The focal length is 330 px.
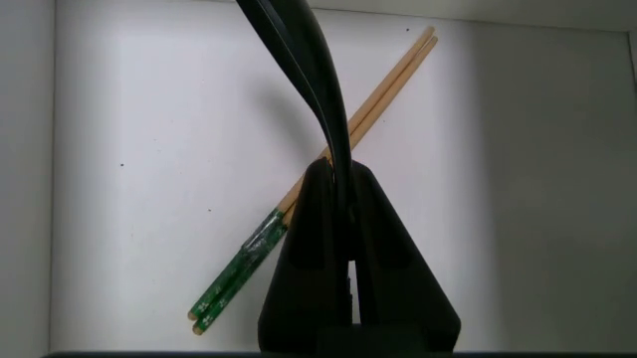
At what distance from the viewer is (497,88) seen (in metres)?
0.210

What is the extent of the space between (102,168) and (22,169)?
32mm

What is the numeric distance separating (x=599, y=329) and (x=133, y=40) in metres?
0.332

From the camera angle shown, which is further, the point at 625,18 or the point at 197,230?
the point at 625,18

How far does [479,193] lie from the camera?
7.92 inches

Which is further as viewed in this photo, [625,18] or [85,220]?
[625,18]

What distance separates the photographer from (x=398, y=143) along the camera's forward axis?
0.198m

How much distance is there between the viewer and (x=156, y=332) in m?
0.171

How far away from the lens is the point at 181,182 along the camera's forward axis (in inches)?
7.07

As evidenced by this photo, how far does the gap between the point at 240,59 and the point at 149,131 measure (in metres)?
0.066

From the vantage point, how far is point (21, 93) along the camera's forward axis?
15.0cm

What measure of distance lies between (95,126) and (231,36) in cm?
9.1

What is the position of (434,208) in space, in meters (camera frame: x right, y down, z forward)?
(0.073, 0.018, 0.197)

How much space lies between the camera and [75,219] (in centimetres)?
17.0

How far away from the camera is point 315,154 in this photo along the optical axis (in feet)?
0.625

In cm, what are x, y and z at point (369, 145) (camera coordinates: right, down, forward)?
(3.3, -2.0, 19.5)
